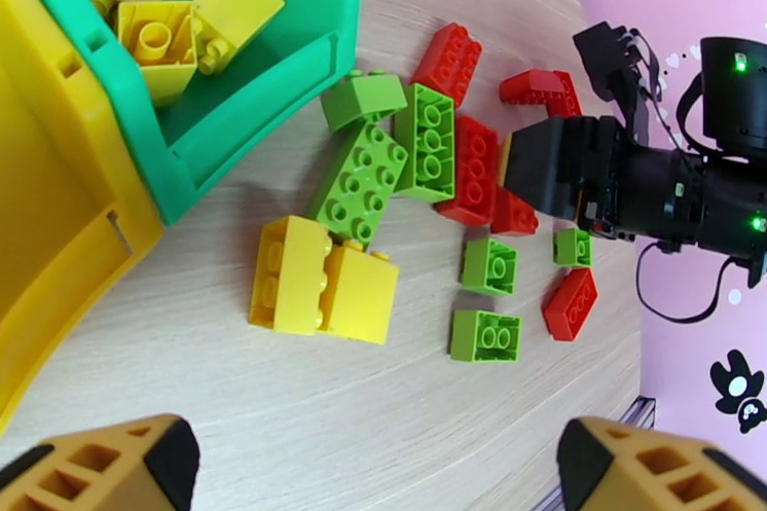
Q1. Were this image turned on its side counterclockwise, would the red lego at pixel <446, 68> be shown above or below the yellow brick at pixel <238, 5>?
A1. above

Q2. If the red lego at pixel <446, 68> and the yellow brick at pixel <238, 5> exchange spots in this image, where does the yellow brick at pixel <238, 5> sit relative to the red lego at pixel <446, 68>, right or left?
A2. right

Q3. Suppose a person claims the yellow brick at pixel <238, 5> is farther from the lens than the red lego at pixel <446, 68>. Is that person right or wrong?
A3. wrong

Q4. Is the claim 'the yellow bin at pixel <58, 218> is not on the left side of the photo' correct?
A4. no

